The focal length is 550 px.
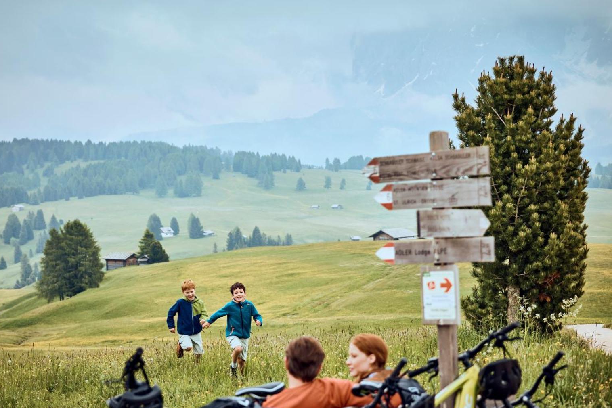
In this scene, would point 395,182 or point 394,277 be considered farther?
point 394,277

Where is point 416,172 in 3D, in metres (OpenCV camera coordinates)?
(1.12, -0.31, 5.63)

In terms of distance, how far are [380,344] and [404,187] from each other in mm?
1605

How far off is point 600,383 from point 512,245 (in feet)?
24.0

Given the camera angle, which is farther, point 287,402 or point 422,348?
point 422,348

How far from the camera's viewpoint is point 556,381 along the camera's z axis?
298 inches

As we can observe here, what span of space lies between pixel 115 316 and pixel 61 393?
63.4m

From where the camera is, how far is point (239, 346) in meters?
9.97

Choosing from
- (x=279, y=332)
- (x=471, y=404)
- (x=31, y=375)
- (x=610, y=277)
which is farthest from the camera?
(x=610, y=277)

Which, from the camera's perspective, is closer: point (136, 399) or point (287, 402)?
point (136, 399)

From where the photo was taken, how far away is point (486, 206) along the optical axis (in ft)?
51.7

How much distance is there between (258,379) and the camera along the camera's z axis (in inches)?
370

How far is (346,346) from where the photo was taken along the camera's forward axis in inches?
496

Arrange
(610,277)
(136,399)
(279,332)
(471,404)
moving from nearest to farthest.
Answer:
(136,399) < (471,404) < (279,332) < (610,277)

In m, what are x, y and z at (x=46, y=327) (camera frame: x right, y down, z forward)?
(-32.51, 15.54, 68.50)

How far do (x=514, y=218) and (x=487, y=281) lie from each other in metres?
1.94

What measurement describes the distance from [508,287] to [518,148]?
3.85 m

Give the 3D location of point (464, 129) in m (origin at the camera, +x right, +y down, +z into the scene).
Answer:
(4.62, -2.16, 16.24)

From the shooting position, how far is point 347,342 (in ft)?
45.0

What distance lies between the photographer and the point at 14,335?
60.6m

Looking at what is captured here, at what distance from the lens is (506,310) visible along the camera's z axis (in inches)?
602

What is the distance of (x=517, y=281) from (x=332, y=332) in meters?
9.55

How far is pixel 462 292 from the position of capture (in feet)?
182
